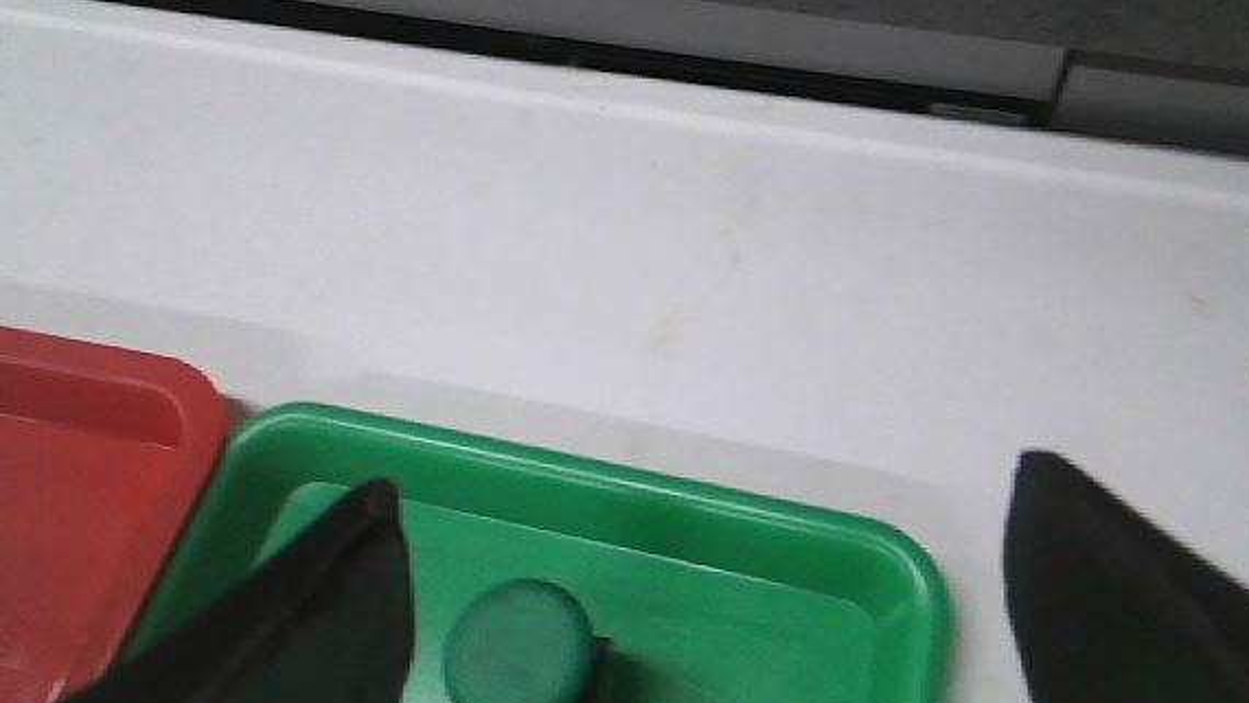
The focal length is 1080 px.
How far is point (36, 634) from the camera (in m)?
0.364
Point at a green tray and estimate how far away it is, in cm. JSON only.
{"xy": [877, 544], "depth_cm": 33.6}
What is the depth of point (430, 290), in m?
0.431
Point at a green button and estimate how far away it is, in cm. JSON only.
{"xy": [520, 662], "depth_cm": 27.4}
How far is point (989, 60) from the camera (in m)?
0.440
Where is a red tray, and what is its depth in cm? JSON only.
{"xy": [88, 498], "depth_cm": 39.2}
